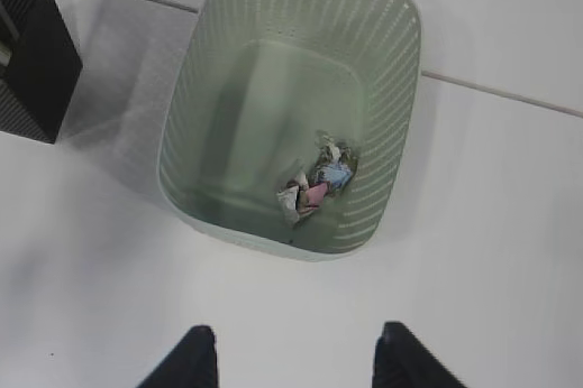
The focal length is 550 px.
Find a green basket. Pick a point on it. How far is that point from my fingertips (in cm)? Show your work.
Where the fingertips would meet: pixel (294, 339), depth ~ 12.1 cm
Green basket: pixel (294, 57), depth ~ 47.1 cm
Forward = object depth - fingertip depth = 47.1 - 12.1 = 35.0 cm
Right of the fingertips ~ -0.3 cm
Down from the fingertips ~ -16.7 cm
Straight-line distance = sqrt(forward**2 + right**2 + down**2) = sqrt(35.0**2 + (-0.3)**2 + (-16.7)**2) = 38.8 cm
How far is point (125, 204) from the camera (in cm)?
42.2
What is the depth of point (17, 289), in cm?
39.7
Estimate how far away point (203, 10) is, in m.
0.371
